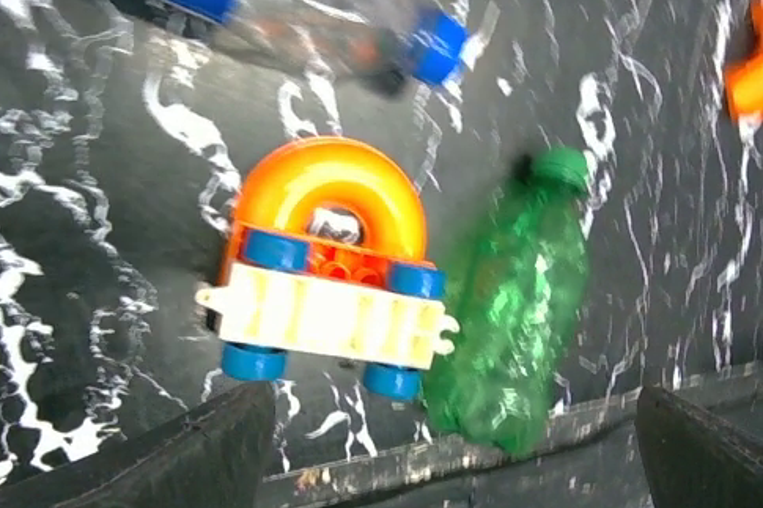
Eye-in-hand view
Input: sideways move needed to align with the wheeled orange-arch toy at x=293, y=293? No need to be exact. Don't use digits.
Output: sixty-nine millimetres to the left
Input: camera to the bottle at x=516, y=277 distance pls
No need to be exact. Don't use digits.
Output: three hundred three millimetres
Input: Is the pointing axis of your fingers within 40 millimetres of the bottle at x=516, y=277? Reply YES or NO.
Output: NO
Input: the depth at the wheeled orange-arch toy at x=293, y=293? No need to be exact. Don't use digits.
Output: two hundred fifty-six millimetres
